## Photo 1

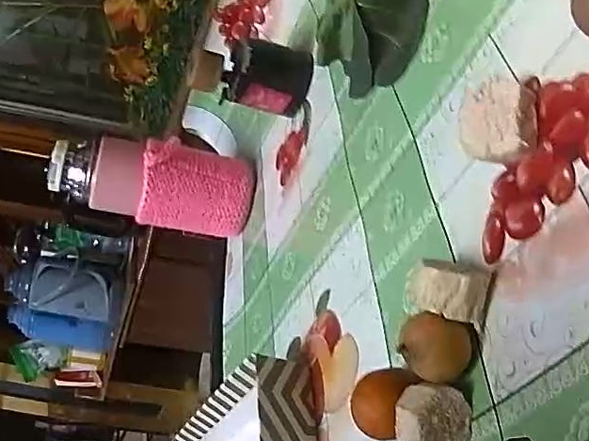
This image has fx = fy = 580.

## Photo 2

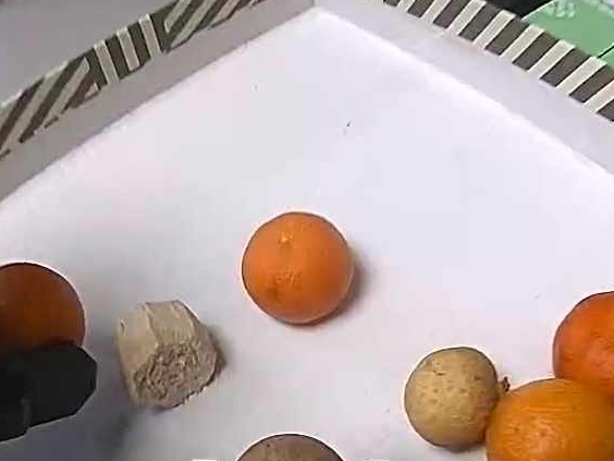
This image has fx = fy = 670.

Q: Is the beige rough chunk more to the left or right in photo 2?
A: left
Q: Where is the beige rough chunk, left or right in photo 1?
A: right
